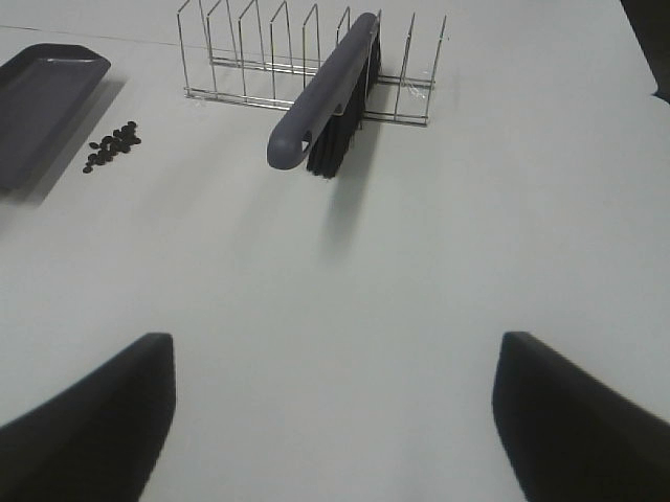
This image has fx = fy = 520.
- What's the forward offset of the handle at [327, 94] from the fingertips along the tool axis? Give it in millimetres. Answer in JSON.
- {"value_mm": 355}
- vertical distance from gripper axis to the handle at [327, 94] (tool frame)? Give it in millimetres. Answer in JSON. Positive means up.
- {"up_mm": 24}
- Tell me the sideways distance I'd have to cover to line up with the brush at [321, 120]. Give it in millimetres. Answer in JSON. Use signs: + is left.
- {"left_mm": 4}
- if the hand moves 610 millimeters straight ahead, does it still fall short of the brush at [321, 120]
Answer in JSON.
- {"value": false}
